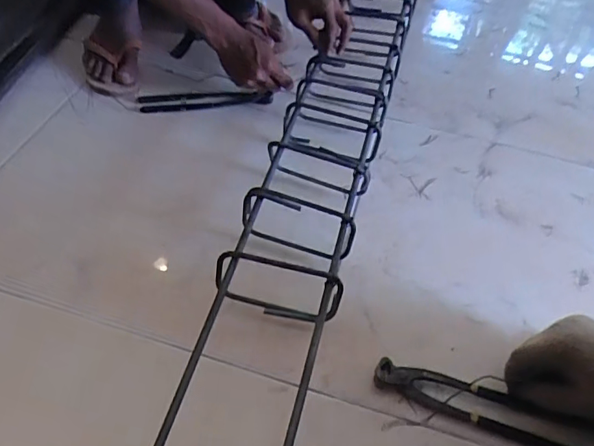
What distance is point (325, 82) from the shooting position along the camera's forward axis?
645 mm

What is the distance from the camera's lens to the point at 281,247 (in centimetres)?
63.6

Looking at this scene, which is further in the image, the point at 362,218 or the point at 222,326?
the point at 362,218

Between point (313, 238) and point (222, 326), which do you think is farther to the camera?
point (313, 238)

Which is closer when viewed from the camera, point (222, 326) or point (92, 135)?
point (222, 326)

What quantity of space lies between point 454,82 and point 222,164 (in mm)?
434

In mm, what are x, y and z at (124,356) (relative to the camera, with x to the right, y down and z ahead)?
(-193, 149, 551)

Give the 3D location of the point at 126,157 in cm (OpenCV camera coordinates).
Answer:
(-25.3, -9.7, 73.4)

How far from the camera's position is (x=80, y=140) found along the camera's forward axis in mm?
725

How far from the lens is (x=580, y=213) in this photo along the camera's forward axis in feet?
2.630

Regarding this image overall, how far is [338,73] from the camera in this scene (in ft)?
2.024

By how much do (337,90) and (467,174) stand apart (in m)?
0.289

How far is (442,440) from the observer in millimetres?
521

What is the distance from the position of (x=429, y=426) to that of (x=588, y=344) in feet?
0.610

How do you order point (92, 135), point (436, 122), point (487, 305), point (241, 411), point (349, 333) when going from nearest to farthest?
1. point (241, 411)
2. point (349, 333)
3. point (487, 305)
4. point (92, 135)
5. point (436, 122)

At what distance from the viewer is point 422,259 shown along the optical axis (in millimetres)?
689

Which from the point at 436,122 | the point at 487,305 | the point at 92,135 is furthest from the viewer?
the point at 436,122

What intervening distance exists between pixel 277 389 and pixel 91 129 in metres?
0.462

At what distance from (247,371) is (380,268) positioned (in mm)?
225

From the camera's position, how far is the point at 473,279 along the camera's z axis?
2.212 feet

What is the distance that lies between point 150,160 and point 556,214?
0.633 m

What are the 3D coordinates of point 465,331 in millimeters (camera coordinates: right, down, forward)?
(211, 136, 618)

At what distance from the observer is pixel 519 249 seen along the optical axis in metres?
0.719
